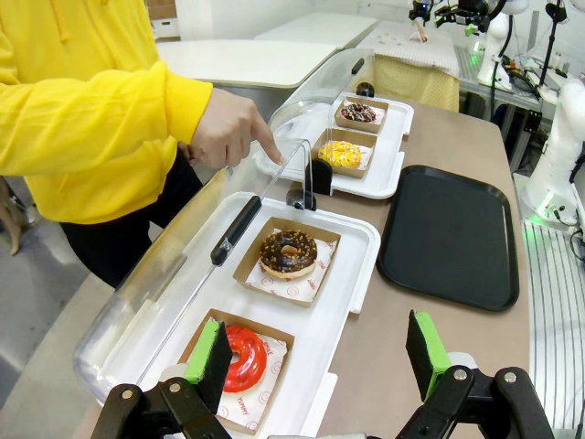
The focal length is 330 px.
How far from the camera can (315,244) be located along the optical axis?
538 mm

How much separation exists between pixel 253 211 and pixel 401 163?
46.6cm

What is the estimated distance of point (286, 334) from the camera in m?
0.422

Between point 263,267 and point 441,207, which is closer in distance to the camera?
point 263,267

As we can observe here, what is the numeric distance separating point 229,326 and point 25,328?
1.748 meters

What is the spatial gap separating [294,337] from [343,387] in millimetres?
95

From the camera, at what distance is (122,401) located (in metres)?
0.084

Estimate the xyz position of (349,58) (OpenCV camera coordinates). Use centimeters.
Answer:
(15.2, -44.2, 79.7)

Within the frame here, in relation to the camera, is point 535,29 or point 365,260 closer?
point 365,260

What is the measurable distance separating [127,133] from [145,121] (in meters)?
0.025

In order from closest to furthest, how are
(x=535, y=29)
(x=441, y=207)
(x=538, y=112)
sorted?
(x=441, y=207), (x=538, y=112), (x=535, y=29)

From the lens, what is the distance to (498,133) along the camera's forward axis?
860mm

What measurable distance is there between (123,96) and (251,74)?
3.153 ft

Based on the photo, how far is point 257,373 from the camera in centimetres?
38.8

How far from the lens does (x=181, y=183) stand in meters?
0.774

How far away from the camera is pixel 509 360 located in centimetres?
39.6

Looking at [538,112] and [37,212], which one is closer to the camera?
[538,112]

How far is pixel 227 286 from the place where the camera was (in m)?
0.514

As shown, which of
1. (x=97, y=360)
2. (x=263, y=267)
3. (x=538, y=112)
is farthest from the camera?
(x=538, y=112)

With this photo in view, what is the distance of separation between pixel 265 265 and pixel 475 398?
0.439 m

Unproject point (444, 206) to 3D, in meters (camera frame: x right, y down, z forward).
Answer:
(0.315, -0.038, 0.636)

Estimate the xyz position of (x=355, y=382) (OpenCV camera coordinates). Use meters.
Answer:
(0.083, 0.210, 0.401)

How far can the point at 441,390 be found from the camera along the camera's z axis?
81mm
